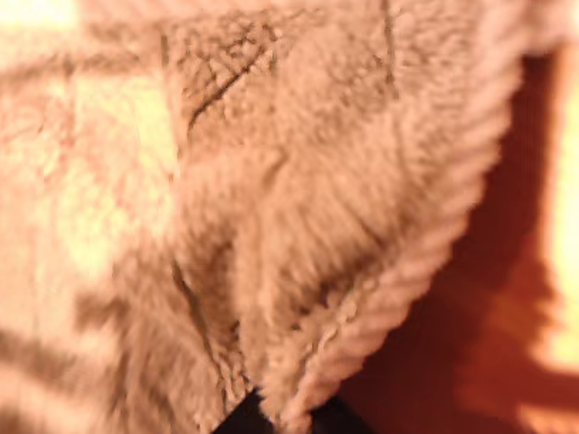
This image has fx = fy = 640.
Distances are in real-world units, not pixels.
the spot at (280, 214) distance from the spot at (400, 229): 2.3 centimeters
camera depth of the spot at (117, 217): 13.7 centimeters
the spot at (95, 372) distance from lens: 14.4 centimeters
